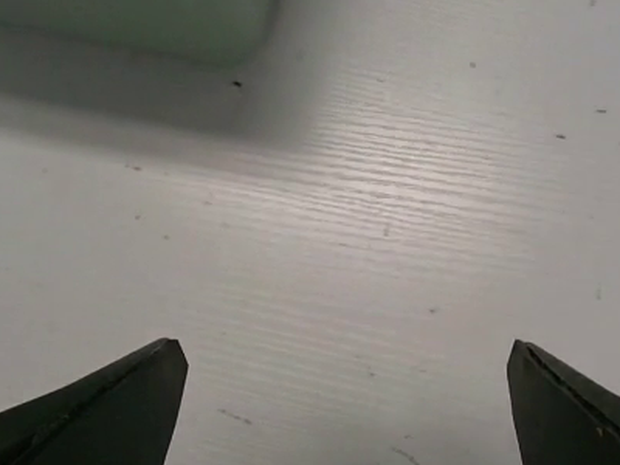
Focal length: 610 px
Which one is deeper in the image, the point at (134, 48) or the point at (577, 301)?
Answer:
point at (134, 48)
Please report the distance between the lens and the point at (458, 329). Answer in cm.
Answer:
26.7
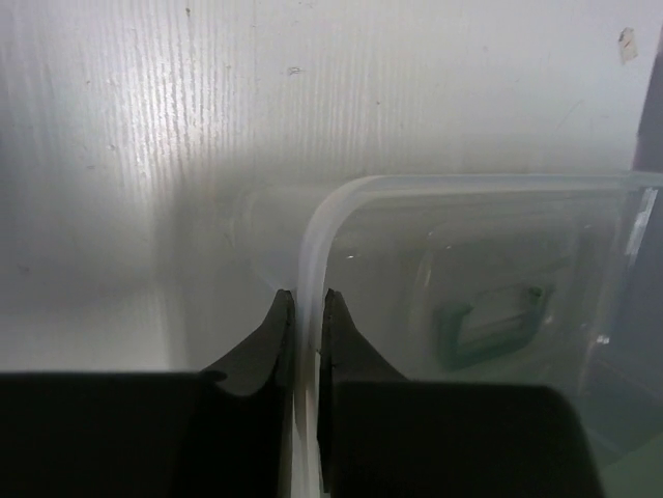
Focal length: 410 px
Which one is deeper in the image, the point at (410, 330) or the point at (168, 359)?
Answer:
point at (410, 330)
Please report the distance between the lens and the point at (468, 101). Answer in cm.
Answer:
25.6
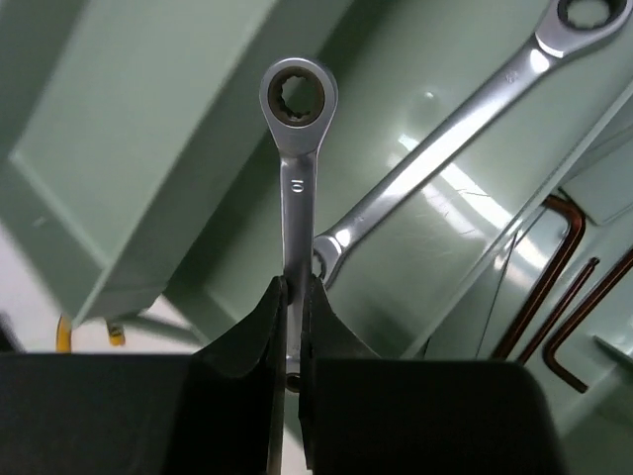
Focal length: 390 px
Which one is deeper in the image, the point at (520, 162) or the point at (77, 429)?
Answer:
point at (520, 162)
Please report the distance between the lens and the point at (69, 263). Answer in cm.
Answer:
20.5
